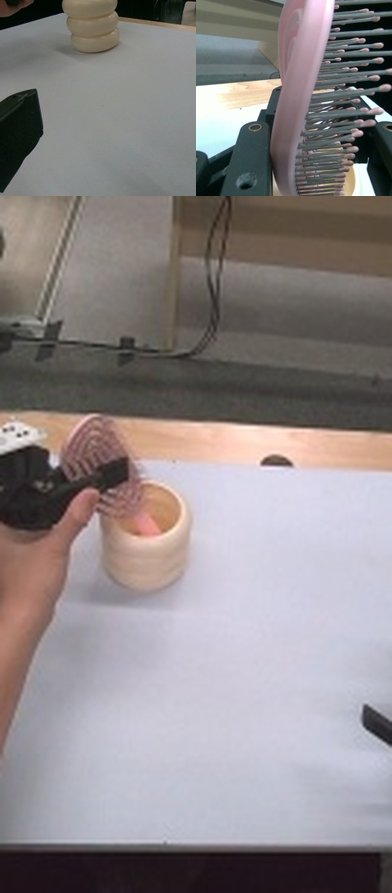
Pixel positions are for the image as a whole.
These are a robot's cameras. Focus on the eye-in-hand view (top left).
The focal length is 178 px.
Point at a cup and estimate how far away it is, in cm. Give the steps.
Position in the image: (93, 25)
Endpoints: (68, 26), (117, 26)
Size in the image = 117 - 68 = 49 px
True size ≈ 9.3 cm
Depth = focal length * true size / size in the image = 178 * 9.3 / 49 = 33.8 cm
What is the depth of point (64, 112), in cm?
21.8
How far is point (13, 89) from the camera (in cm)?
27.2
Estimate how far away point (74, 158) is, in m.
0.17
